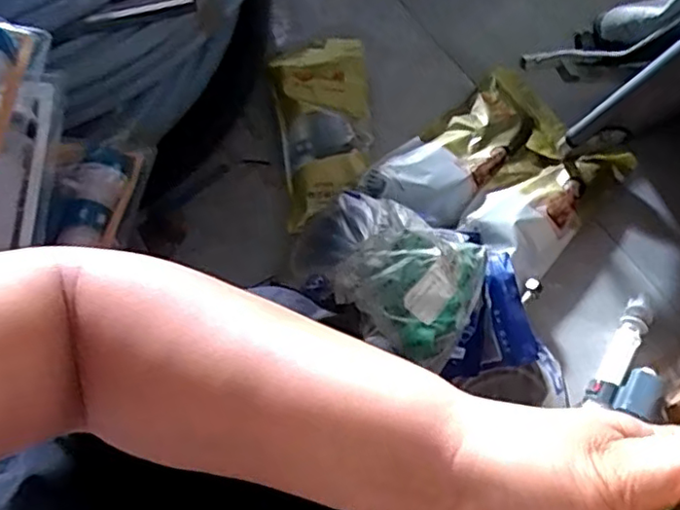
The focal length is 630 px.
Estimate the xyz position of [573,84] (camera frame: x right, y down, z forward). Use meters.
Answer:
(0.360, -0.261, 0.934)

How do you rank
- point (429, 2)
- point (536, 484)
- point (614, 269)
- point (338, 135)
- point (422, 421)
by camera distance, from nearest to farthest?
1. point (536, 484)
2. point (422, 421)
3. point (614, 269)
4. point (338, 135)
5. point (429, 2)

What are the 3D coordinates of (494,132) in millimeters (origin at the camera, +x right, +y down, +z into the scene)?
(242, -188, 952)

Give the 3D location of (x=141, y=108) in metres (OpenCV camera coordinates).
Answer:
(-0.225, -0.169, 0.759)

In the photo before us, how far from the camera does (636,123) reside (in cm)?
79.6

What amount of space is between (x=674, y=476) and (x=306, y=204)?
737 millimetres

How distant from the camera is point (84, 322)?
0.909ft

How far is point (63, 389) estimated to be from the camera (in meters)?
0.29

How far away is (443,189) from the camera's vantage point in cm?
88.9

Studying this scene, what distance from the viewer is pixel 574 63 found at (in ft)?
3.03

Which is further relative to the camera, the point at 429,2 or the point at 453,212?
the point at 429,2

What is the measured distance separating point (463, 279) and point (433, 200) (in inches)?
8.61

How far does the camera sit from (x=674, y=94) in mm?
734

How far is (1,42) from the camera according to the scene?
19.38 inches

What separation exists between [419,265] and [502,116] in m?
0.42

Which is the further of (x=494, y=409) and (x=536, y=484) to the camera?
(x=494, y=409)

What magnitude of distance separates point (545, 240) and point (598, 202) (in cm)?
12.9

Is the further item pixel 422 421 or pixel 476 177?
pixel 476 177

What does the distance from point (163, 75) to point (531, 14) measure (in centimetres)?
118.5

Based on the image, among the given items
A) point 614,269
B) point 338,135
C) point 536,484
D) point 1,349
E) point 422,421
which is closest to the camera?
point 536,484

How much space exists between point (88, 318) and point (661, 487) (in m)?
0.23

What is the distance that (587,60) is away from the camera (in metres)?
0.91

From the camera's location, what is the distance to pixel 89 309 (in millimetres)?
274
